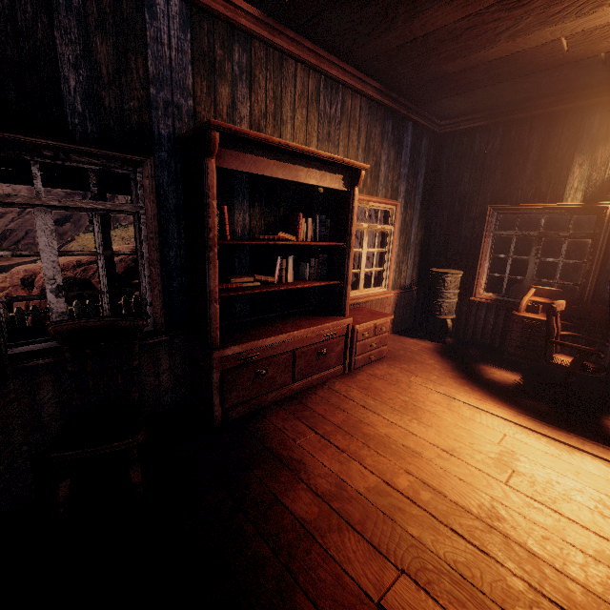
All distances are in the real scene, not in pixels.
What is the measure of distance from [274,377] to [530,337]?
3826mm

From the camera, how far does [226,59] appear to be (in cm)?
294

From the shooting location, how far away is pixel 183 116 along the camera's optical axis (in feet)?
9.15

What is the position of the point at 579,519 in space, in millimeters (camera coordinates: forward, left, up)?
(2156, -1944, -1519)

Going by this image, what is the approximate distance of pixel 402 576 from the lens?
1729 millimetres

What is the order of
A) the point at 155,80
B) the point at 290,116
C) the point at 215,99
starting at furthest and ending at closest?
the point at 290,116
the point at 215,99
the point at 155,80

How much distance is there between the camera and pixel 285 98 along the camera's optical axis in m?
3.45

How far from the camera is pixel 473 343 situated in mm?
5680

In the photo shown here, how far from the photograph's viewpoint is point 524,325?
4512mm

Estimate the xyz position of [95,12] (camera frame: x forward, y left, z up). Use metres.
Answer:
(2.25, 1.55, 2.16)

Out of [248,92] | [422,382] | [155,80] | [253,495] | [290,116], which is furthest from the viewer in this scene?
[422,382]

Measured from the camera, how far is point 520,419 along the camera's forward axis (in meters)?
3.29

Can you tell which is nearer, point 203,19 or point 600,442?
point 203,19

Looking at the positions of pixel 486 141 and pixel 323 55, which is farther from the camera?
pixel 486 141

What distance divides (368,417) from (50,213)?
3.34m

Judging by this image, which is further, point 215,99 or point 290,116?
point 290,116

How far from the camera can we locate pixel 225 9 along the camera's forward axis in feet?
9.04

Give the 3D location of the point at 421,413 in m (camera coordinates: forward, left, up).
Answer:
(3.37, -1.29, -1.19)

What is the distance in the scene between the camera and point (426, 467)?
2.58 m

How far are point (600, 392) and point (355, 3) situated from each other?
17.7ft

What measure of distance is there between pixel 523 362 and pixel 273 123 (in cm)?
479

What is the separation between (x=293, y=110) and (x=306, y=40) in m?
0.70

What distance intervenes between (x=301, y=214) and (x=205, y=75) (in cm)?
159
